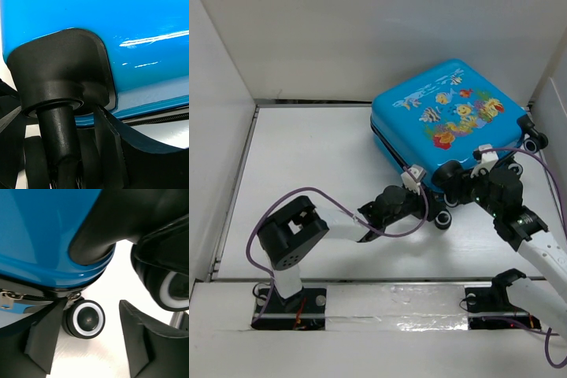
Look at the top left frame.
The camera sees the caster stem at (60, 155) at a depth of 11.2 centimetres.
